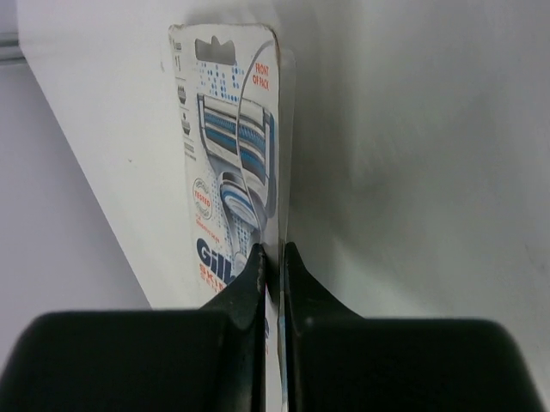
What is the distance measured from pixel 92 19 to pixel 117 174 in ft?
0.51

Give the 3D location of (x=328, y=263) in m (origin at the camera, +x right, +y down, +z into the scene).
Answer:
(0.024, 0.027, 0.166)

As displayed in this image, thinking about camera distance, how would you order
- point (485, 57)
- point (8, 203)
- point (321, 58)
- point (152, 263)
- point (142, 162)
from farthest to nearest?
point (8, 203)
point (152, 263)
point (142, 162)
point (321, 58)
point (485, 57)

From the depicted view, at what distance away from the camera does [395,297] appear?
5.63 inches

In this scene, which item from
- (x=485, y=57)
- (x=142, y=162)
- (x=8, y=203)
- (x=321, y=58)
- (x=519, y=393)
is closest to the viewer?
(x=519, y=393)

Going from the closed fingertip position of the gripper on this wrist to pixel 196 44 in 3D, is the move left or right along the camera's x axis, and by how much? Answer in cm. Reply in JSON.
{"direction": "left", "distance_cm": 3.6}

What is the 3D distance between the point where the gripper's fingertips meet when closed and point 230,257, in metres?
0.03

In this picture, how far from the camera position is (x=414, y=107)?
10.6 centimetres

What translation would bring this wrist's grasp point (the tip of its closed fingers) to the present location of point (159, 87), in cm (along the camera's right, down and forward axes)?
(-7.7, -9.8, 7.1)

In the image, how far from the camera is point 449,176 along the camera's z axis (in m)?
0.11

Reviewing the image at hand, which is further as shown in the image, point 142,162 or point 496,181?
point 142,162

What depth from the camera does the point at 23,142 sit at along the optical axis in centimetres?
47.0

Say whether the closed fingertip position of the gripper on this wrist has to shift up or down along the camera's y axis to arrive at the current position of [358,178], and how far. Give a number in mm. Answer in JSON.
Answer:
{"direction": "up", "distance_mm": 30}

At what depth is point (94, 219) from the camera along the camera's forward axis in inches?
19.83

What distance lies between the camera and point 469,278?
4.53 inches

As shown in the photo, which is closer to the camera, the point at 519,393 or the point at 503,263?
the point at 519,393

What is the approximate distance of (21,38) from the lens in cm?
43.4

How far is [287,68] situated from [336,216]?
65 mm

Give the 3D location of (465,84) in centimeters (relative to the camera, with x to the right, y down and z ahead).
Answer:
(5.2, -3.4, 9.3)

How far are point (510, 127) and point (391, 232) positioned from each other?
0.06m

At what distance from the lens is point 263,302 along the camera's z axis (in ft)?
0.28

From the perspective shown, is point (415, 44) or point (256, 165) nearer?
point (415, 44)

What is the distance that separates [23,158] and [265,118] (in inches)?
19.44

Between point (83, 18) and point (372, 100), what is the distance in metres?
0.27

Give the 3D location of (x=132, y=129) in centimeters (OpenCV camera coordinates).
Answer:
(-12.3, -6.6, 28.1)

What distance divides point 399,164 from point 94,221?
0.50 metres

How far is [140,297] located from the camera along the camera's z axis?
1.707 ft
